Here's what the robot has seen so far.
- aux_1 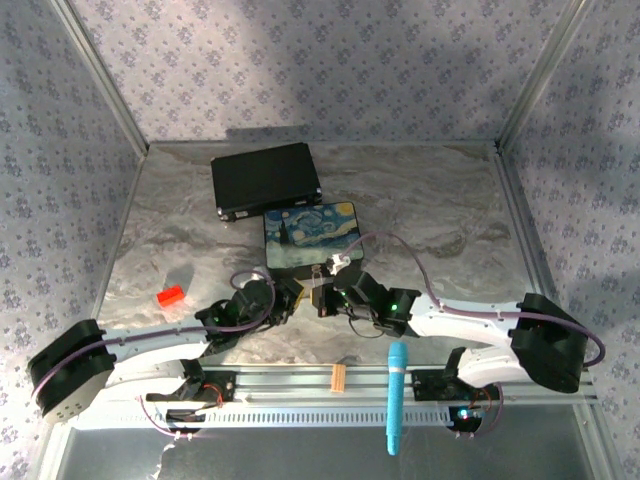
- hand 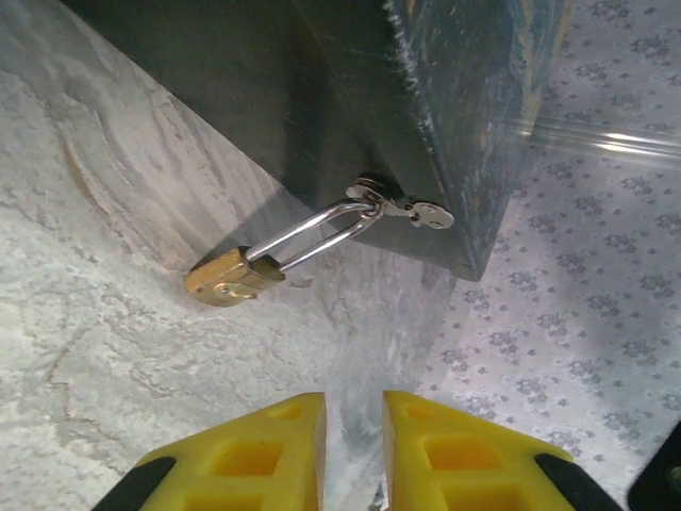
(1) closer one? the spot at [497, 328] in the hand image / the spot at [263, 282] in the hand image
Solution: spot at [263, 282] in the hand image
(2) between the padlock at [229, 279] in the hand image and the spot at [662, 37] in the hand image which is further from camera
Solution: spot at [662, 37] in the hand image
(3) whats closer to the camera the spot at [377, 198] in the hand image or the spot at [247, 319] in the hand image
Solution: spot at [377, 198] in the hand image
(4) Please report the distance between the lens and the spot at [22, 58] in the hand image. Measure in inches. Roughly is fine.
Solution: 4
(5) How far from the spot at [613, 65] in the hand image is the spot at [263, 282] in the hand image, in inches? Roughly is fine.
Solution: 29
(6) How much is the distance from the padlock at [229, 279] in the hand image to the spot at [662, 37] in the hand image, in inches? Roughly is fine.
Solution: 28
